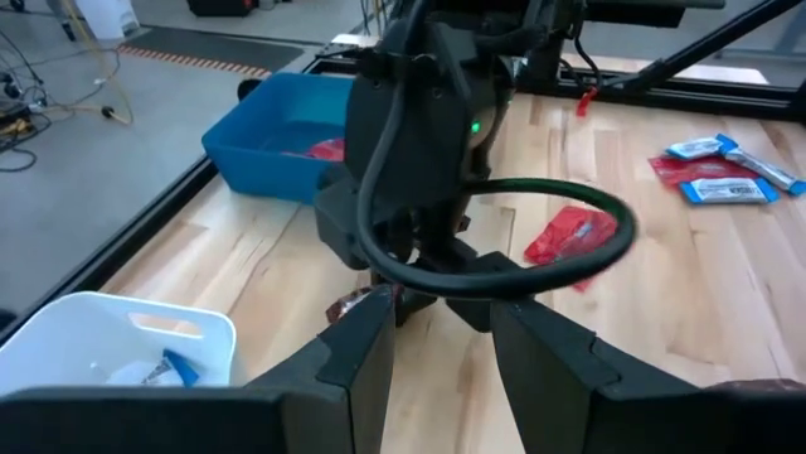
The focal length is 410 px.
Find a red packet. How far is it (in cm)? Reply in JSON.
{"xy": [675, 170], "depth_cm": 48.0}
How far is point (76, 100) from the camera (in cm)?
254.6
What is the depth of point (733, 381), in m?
0.30
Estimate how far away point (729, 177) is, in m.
0.46
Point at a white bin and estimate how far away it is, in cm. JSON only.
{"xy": [79, 339], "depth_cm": 28.1}
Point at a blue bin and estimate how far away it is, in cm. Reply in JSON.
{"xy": [290, 115], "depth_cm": 58.1}
